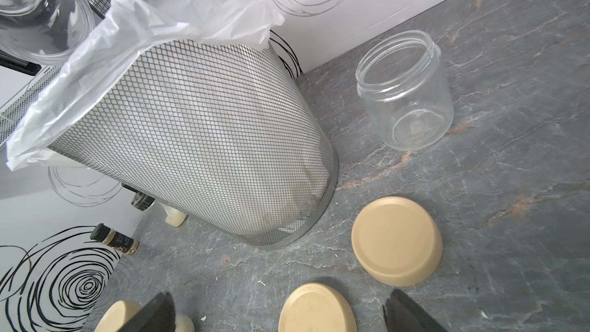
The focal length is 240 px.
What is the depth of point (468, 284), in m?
0.197
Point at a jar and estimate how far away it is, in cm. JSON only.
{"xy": [407, 98], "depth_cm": 23.3}
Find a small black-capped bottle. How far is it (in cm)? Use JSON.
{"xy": [104, 235], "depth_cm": 59.6}
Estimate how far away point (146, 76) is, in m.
0.171
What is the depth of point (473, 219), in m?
0.217
